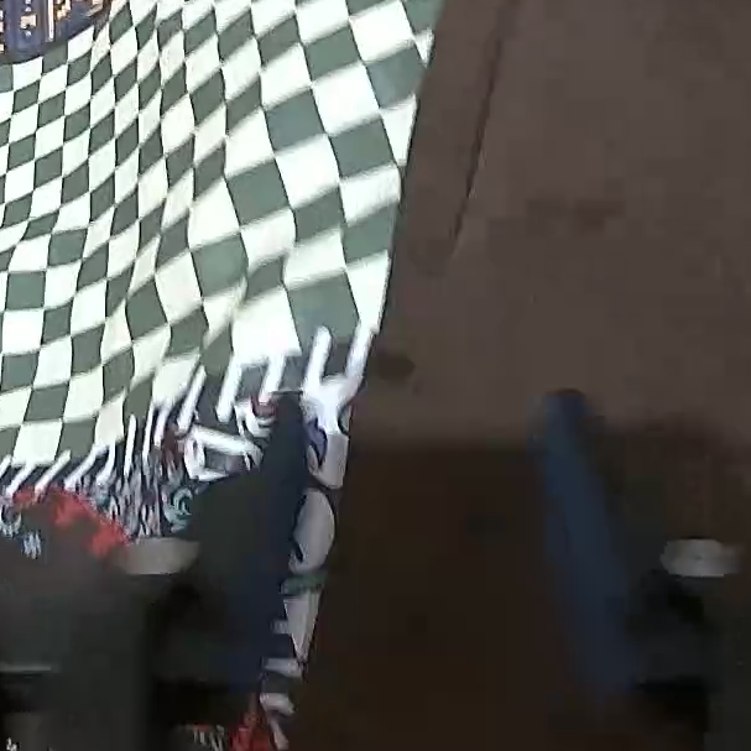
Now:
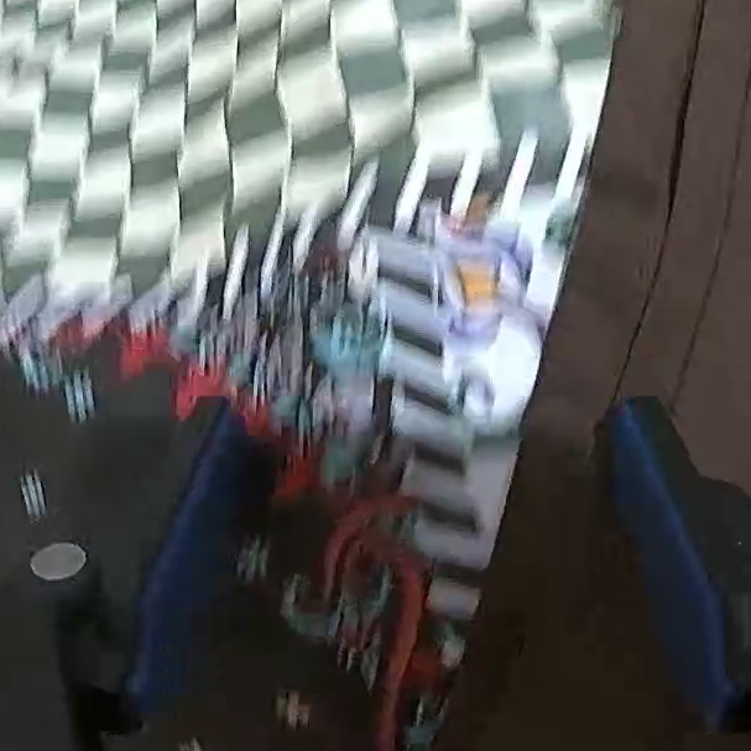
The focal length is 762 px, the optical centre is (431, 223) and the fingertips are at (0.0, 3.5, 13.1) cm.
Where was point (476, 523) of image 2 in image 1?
[292, 650]
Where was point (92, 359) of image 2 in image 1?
[39, 515]
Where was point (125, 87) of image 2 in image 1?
[66, 268]
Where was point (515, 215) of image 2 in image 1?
[310, 406]
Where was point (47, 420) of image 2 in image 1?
[14, 559]
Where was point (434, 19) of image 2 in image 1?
[266, 214]
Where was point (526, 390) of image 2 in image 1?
[324, 552]
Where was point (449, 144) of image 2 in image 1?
[259, 348]
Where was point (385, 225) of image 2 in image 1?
[208, 422]
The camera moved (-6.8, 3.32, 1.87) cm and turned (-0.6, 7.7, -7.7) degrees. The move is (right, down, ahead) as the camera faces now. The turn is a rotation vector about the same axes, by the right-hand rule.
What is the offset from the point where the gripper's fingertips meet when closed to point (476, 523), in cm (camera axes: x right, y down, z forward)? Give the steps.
Same point in image 1: (292, 650)
Lens distortion: too large to triangulate
Depth ≈ 11.8 cm
Right of the camera ≈ 0.7 cm
Down from the camera ≈ 4.9 cm
From the fingertips = (right, down, depth) - fingertips = (0.7, 4.9, 11.8) - (0.0, 3.5, 13.1) = (0.7, 1.4, -1.3) cm
Is that point where the fingertips would close? maybe
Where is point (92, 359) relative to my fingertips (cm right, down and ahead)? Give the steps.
Same point in image 1: (39, 515)
Lens distortion: too large to triangulate
Depth ≈ 13.6 cm
Right of the camera ≈ -6.6 cm
Down from the camera ≈ 2.6 cm
From the fingertips = (right, down, depth) - fingertips = (-6.6, 2.6, 13.6) - (0.0, 3.5, 13.1) = (-6.6, -0.9, 0.5) cm
Is that point where the fingertips would close? no
